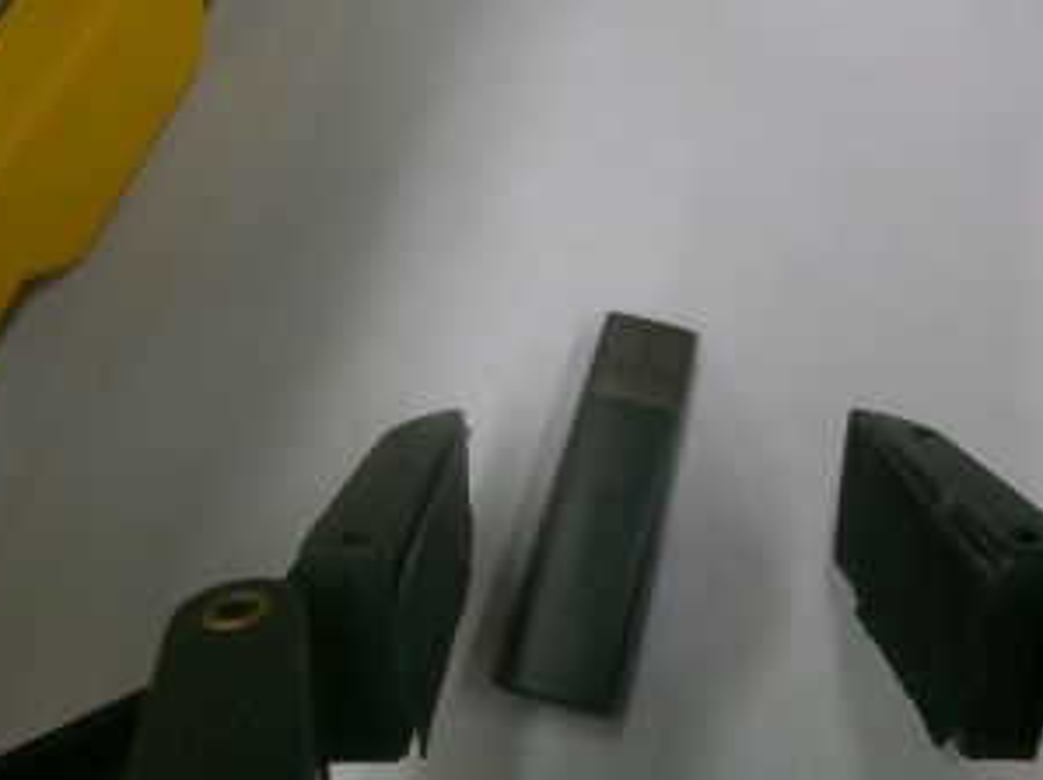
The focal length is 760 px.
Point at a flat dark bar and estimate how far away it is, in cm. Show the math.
Position in the image: (600, 512)
Opposite edges: (557, 701), (651, 325)
Apparent size = √((651 − 557)² + (701 − 325)²) = 388 px
True size ≈ 6.0 cm
Distance = focal length × true size / apparent size = 760 × 6.0 / 388 = 11.8 cm
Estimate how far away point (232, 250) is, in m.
0.136
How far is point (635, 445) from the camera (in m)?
0.117
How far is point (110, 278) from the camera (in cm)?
13.3
